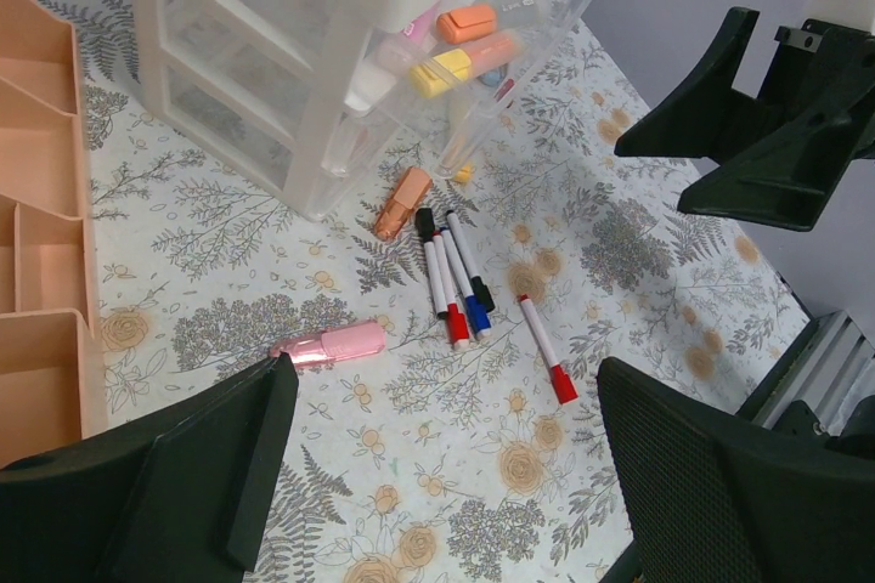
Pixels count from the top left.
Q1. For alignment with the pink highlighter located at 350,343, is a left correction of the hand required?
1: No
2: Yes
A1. 2

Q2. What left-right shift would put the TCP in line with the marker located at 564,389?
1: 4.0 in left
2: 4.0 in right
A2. 2

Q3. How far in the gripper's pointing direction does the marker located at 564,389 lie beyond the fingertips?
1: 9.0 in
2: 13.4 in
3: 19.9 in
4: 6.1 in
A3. 4

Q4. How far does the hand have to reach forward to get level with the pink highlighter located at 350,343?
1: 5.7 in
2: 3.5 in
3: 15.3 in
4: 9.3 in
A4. 1

